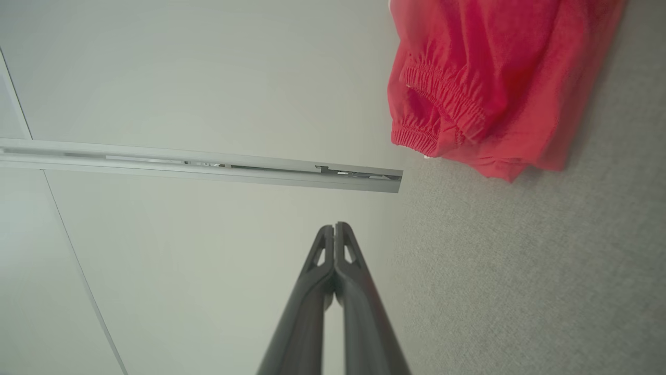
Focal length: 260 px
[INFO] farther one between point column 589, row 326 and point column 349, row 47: point column 349, row 47
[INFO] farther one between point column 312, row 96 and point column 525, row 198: point column 312, row 96
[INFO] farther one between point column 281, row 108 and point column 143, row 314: point column 143, row 314
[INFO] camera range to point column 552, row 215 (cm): 15.4
